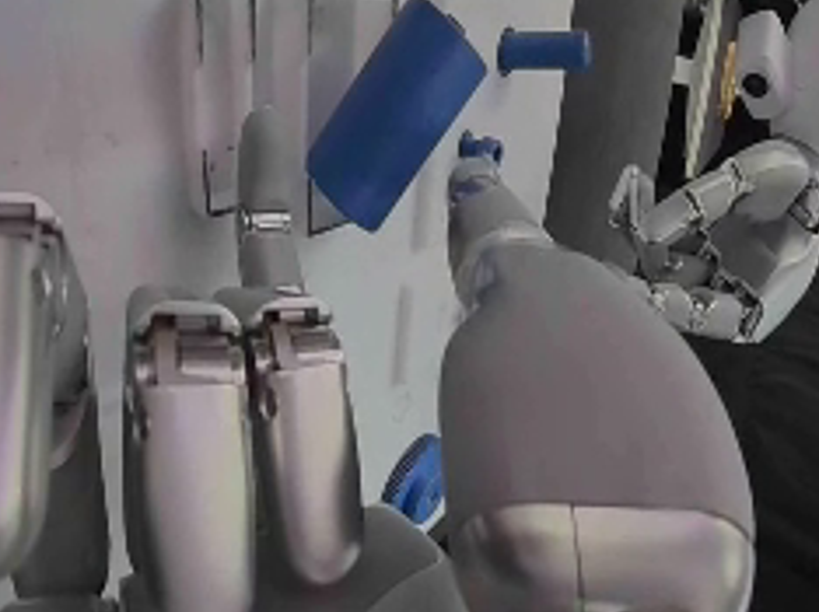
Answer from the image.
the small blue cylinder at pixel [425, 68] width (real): 29 millimeters
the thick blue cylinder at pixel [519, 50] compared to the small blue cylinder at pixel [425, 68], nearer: The small blue cylinder
